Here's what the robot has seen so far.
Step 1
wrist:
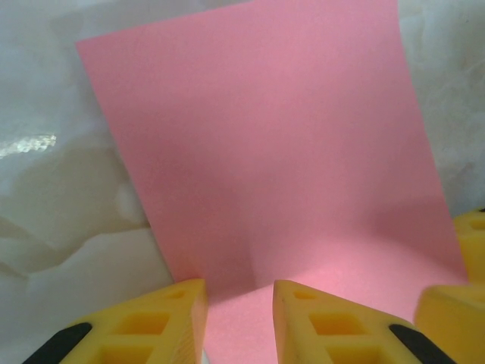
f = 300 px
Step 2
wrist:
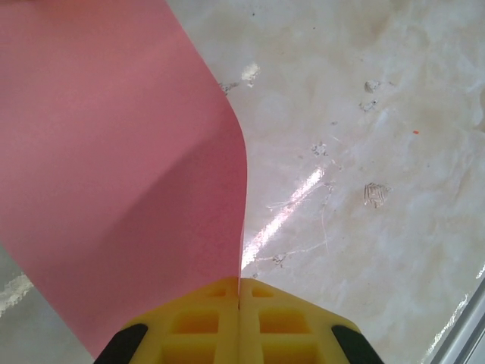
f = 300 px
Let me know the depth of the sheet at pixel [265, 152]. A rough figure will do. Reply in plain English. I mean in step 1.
Measured from the camera, the sheet at pixel [265, 152] is 9 centimeters away.

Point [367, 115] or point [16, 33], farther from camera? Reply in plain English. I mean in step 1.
Between point [367, 115] and point [16, 33], the greater distance from the camera belongs to point [367, 115].

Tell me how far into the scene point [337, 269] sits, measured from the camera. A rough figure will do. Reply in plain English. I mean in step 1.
Point [337, 269] sits 11 centimeters from the camera.

